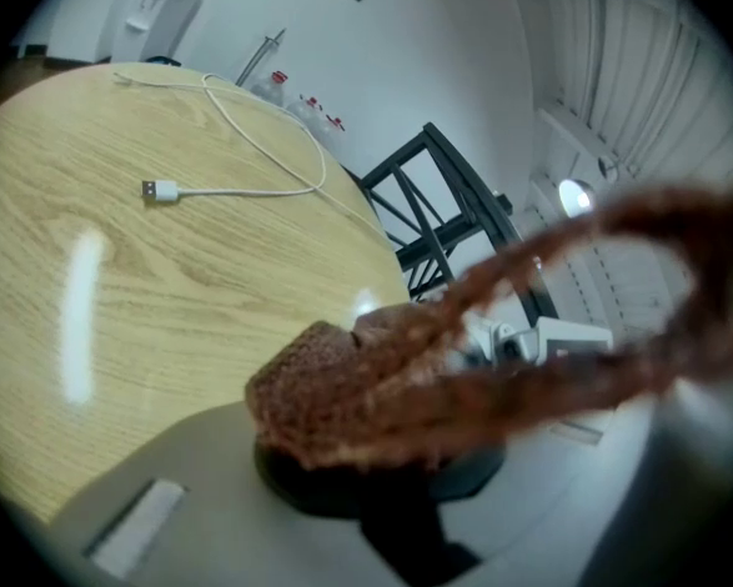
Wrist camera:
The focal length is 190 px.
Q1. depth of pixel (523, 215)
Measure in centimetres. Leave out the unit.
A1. 278.3

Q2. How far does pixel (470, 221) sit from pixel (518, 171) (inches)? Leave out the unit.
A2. 80.8

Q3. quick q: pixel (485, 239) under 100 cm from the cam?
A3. No.

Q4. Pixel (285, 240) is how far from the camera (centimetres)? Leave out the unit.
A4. 16.1

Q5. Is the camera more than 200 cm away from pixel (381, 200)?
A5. No.

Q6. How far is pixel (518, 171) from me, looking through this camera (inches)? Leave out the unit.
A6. 75.6

